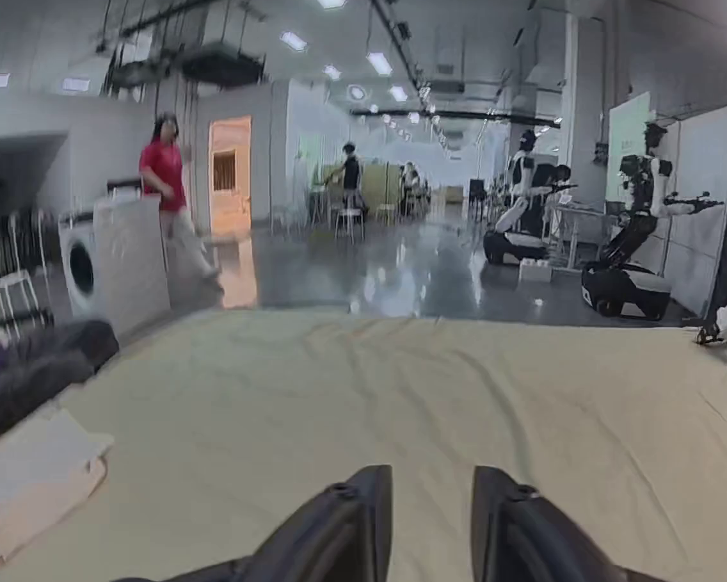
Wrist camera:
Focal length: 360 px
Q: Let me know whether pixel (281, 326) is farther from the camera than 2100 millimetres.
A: no
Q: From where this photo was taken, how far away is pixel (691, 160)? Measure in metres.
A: I'd estimate 2.106 metres.
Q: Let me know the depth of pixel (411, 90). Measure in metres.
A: It's 6.791 metres away.
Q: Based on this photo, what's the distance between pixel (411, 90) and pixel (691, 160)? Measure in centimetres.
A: roughly 584.6 centimetres
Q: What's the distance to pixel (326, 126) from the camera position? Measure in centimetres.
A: Roughly 701.7 centimetres.
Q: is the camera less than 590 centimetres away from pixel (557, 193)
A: yes
